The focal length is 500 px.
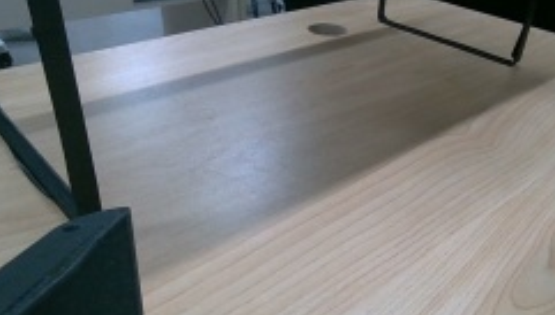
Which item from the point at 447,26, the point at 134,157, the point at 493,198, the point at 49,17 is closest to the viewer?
the point at 49,17

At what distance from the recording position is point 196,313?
263 mm

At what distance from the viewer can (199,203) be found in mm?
347

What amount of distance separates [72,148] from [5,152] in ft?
0.50

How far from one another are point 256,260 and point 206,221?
51 millimetres

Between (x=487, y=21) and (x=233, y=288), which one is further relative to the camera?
(x=487, y=21)

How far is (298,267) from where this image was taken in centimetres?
29.3

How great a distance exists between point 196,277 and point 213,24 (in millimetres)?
1718

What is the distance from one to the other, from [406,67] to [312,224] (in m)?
0.31

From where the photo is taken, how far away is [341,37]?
0.66 meters

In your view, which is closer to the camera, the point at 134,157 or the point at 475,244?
the point at 475,244

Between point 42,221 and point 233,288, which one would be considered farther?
point 42,221

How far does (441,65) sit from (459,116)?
132 millimetres

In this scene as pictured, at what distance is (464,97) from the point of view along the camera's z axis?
1.650 ft

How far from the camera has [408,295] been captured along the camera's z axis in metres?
0.27

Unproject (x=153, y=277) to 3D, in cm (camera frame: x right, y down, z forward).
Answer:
(-7.0, 6.8, 28.7)

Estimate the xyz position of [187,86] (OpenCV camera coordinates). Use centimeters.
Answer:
(-8.8, -7.0, 51.4)

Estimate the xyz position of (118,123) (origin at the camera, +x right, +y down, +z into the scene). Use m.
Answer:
(-0.135, -0.029, 0.446)

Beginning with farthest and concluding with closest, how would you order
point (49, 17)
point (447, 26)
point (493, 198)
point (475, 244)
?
point (447, 26) > point (493, 198) > point (475, 244) > point (49, 17)

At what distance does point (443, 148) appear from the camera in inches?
16.35

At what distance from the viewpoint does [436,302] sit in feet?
0.88

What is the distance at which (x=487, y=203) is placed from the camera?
34.8cm

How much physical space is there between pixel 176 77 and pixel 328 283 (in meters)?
0.33
